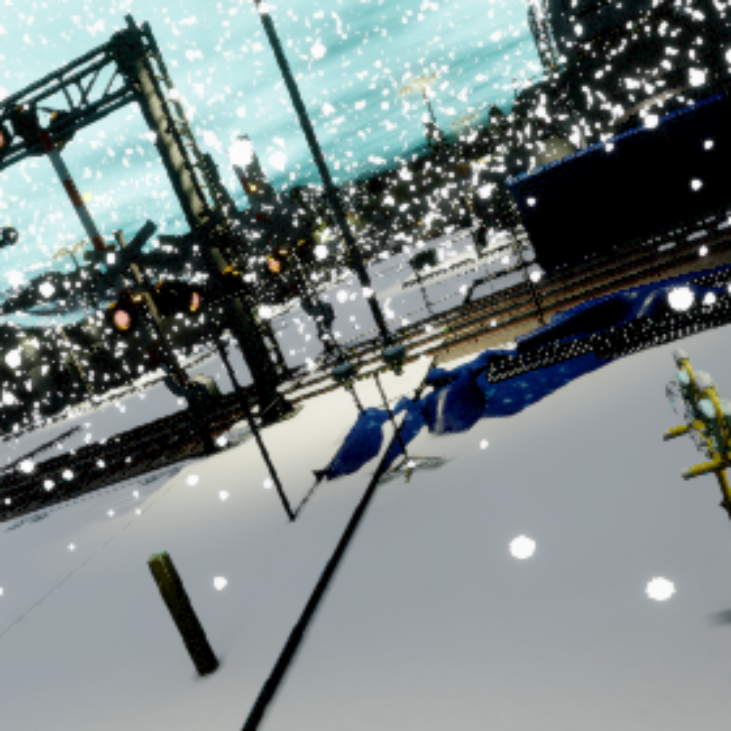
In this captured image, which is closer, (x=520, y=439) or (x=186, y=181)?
(x=520, y=439)

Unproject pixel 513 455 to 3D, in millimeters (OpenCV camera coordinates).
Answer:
(1825, 1200, 10670)

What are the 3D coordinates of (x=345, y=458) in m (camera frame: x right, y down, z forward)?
(-0.33, 1.44, 12.33)

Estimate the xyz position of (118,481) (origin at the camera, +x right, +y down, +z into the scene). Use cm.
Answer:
(-641, 307, 2088)

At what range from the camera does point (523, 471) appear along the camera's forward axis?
9933 mm

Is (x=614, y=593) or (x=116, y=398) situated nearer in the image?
(x=614, y=593)

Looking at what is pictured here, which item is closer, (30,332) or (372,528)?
(372,528)

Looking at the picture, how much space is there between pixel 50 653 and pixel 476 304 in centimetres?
1874

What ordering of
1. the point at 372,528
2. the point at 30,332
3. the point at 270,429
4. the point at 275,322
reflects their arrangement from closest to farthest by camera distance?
the point at 372,528, the point at 270,429, the point at 30,332, the point at 275,322

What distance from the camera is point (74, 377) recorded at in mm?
66738

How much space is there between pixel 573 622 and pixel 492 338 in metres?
13.6

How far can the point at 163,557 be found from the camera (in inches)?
276

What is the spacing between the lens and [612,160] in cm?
1672

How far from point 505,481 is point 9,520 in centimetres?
1657

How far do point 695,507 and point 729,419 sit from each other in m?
3.21

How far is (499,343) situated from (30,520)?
12.3 metres

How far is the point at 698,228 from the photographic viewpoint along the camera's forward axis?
22.5 meters

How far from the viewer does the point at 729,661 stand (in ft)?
16.6

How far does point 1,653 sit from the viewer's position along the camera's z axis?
32.2 ft

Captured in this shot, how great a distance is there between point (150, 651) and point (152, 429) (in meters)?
18.9

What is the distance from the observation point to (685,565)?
253 inches

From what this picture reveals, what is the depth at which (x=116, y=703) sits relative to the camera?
7.20 meters

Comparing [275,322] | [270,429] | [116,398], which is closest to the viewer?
[270,429]
